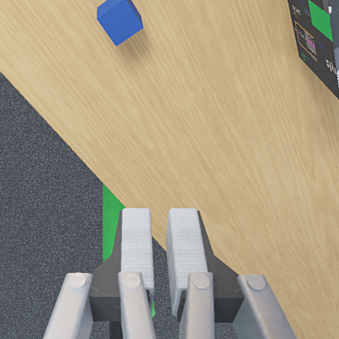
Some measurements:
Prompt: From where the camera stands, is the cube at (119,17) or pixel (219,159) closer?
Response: the cube at (119,17)

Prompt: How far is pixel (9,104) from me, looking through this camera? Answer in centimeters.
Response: about 131.2 cm

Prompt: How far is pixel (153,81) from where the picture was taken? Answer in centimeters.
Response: about 31.5 cm

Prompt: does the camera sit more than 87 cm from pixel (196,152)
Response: no

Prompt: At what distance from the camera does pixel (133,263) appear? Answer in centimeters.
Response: about 10.1 cm

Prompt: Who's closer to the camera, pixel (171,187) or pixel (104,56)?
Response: pixel (104,56)

